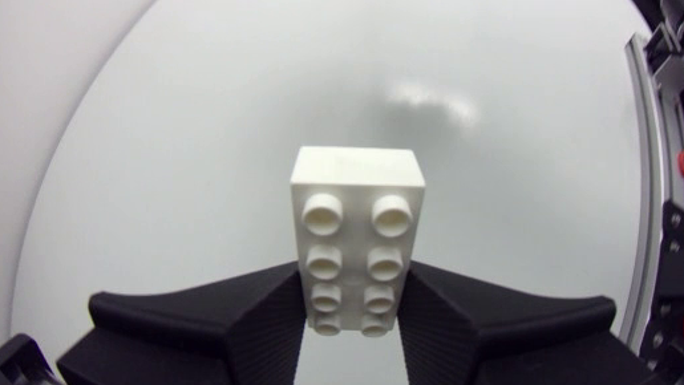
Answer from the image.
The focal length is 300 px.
How much larger is the depth of pixel (490, 8) than that of pixel (380, 158)?

22.6 centimeters

Who's farther from the camera here, pixel (522, 5) or pixel (581, 225)?

pixel (522, 5)

Tell me the distance between pixel (490, 8) and pixel (575, 57).

13.2 centimeters

Need depth of pixel (505, 37) from the camera.

29.5 centimeters

Any idea how far pixel (521, 81) is from pixel (581, 225)?

16.6 centimeters

